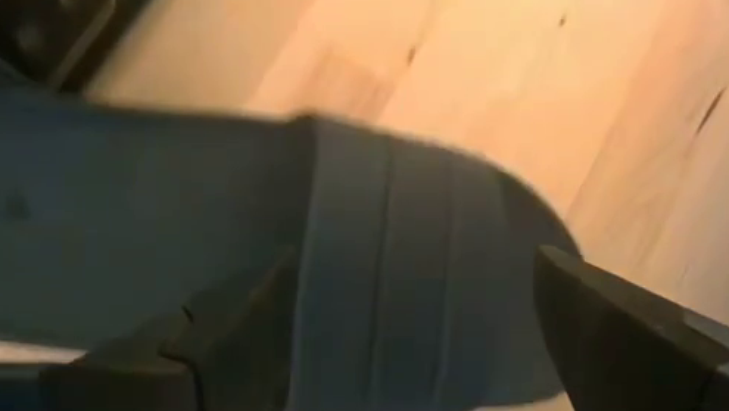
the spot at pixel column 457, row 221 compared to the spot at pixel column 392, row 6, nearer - the spot at pixel column 457, row 221
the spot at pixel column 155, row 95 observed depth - 17 cm
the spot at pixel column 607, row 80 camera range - 22 cm
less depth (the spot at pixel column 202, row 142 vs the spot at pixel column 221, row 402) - the spot at pixel column 221, row 402
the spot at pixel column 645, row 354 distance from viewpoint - 7 cm
